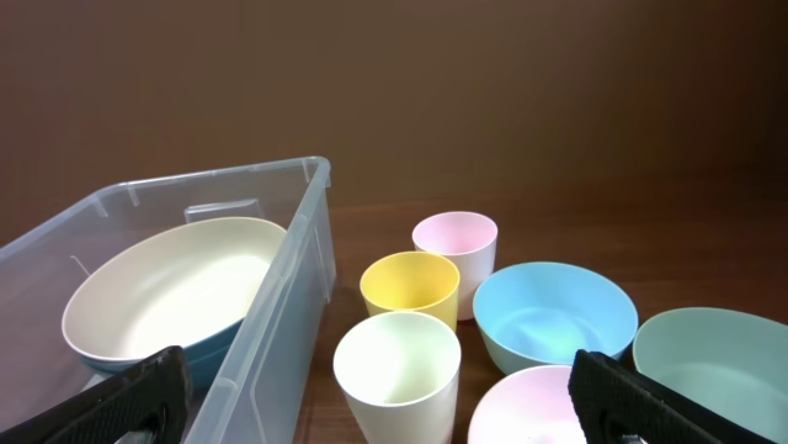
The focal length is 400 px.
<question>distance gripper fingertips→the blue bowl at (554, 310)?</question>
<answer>About 309 millimetres straight-line.</answer>
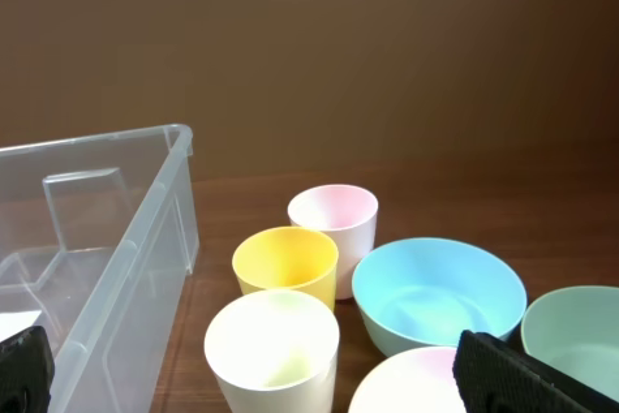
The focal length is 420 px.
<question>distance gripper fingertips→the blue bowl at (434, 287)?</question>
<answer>About 309 millimetres straight-line.</answer>
